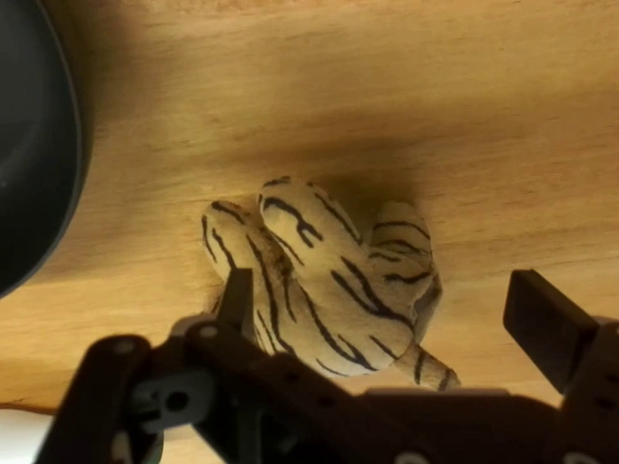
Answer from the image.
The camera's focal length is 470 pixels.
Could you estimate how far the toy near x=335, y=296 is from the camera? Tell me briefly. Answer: Approximately 176 mm.
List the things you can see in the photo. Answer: A tan plush toy with black stripes, a dark round dish, part of a white object, a wooden surface and a black gripper.
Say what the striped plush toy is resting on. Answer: The striped plush toy is on a wooden surface.
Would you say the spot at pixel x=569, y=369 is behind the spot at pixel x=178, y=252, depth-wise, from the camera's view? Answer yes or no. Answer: No.
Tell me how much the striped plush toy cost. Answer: Can't tell from the photo.
